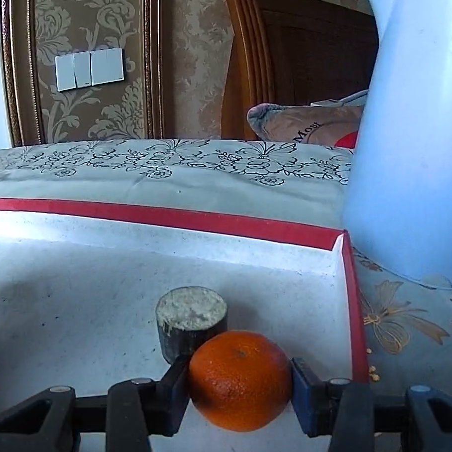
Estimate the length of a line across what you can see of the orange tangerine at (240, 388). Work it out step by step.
True span ≈ 3.6 cm
Edges: (240, 330), (240, 431)
Span in pixels = 431 - 330 = 101 px
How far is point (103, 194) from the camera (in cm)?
34.3
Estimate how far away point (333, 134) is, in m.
0.87
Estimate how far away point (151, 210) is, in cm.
24.6
